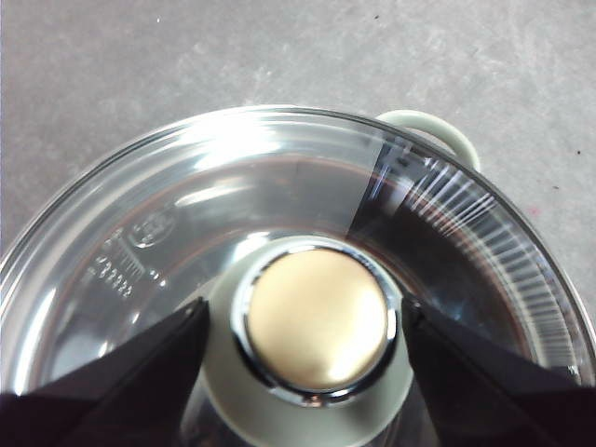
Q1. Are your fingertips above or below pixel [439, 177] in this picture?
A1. The fingertips appear below pixel [439, 177] in the picture.

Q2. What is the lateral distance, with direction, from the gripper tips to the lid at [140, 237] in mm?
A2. The off-center distance of the lid at [140, 237] from the gripper centerline is 82 mm left.

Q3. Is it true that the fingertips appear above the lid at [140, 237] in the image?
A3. No.

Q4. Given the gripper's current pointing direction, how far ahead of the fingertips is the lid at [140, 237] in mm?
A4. Along the tool axis, the lid at [140, 237] sits beyond the tool tip by 81 mm.

